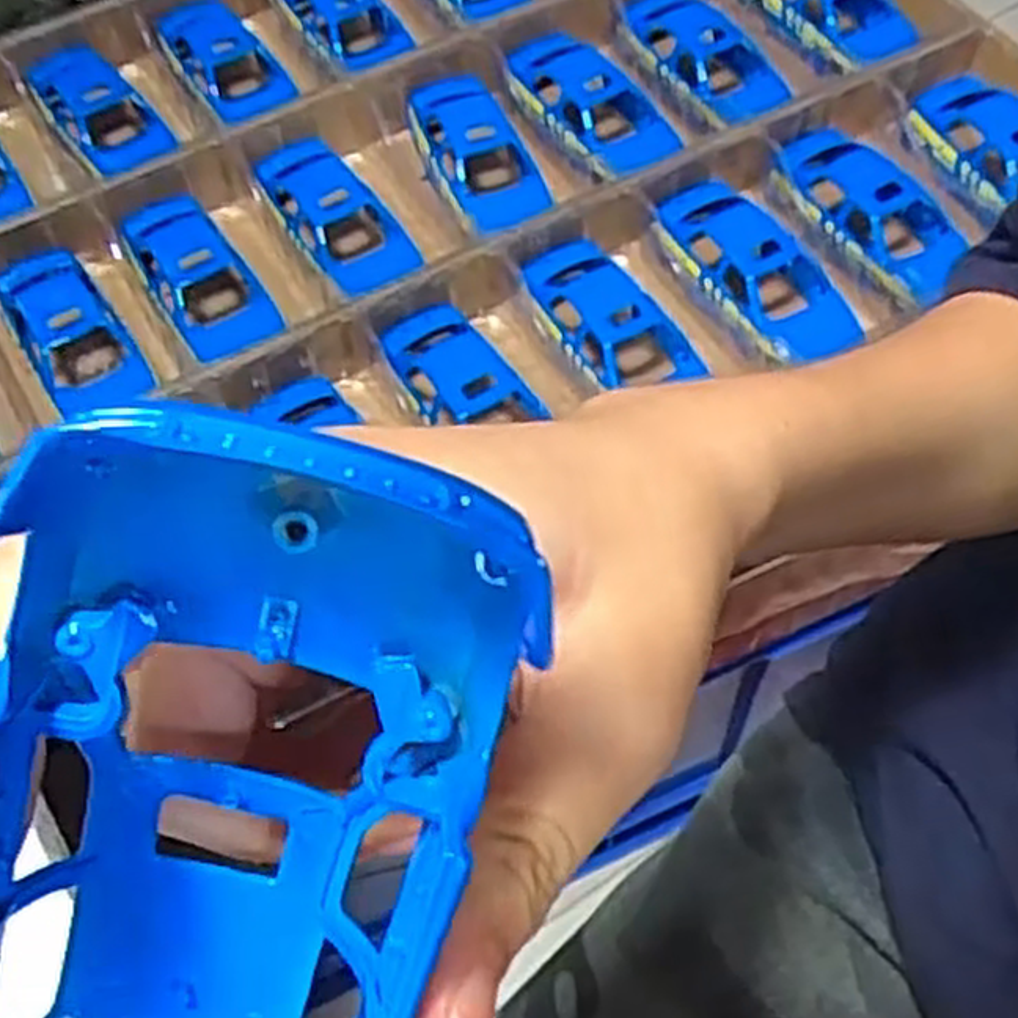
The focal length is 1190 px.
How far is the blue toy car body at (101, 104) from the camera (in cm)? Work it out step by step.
Endpoints: (46, 57), (147, 164)
True span ≈ 8.7 cm
Span in the image = √((147 − 46)² + (164 − 57)²) = 147 px
Depth = focal length × true span / span in the image = 1190 × 8.7 / 147 = 70.4 cm
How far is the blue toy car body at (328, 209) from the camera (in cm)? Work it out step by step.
Endpoints: (280, 148), (391, 285)
True span ≈ 9.4 cm
Span in the image = √((391 − 280)² + (285 − 148)²) = 176 px
Depth = focal length × true span / span in the image = 1190 × 9.4 / 176 = 63.6 cm
